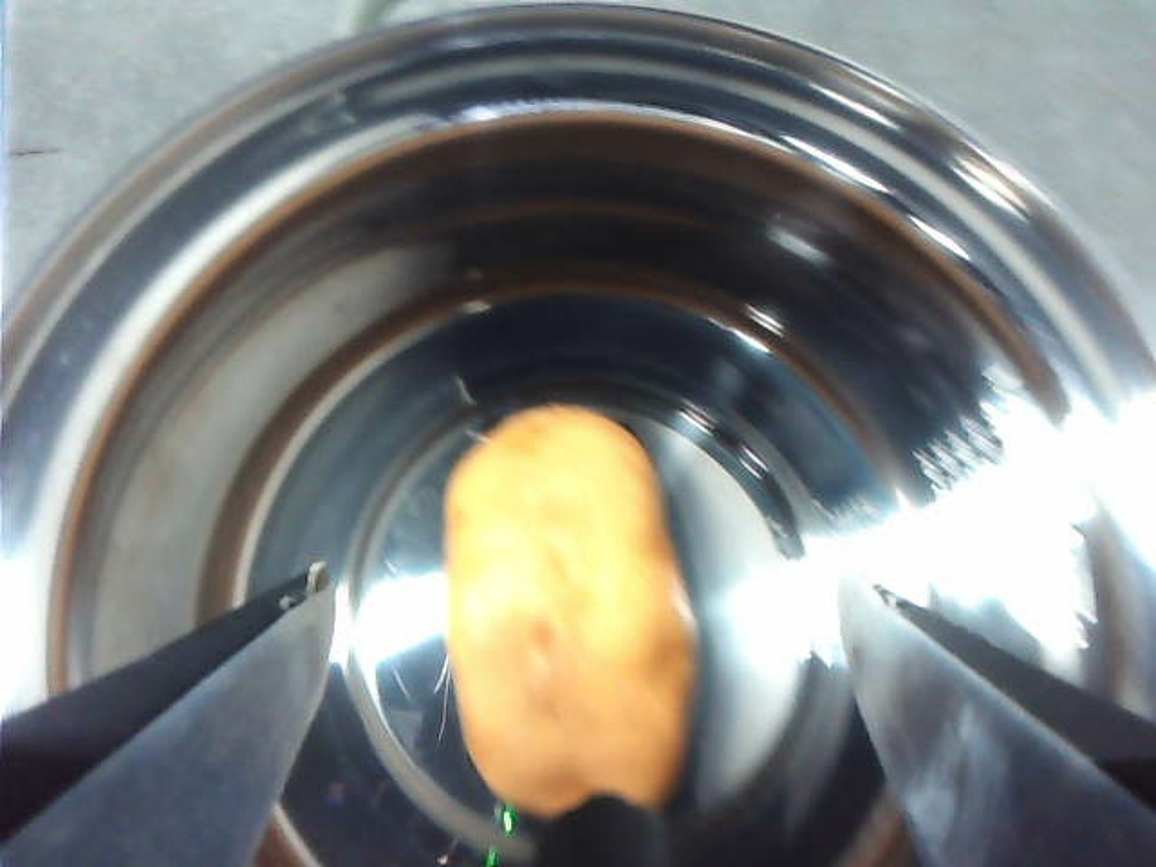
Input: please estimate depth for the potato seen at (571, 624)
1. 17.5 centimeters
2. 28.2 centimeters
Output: 1
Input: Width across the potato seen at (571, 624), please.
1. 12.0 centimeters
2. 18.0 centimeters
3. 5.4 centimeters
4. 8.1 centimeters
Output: 3
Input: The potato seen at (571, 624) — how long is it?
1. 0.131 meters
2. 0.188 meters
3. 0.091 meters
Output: 3
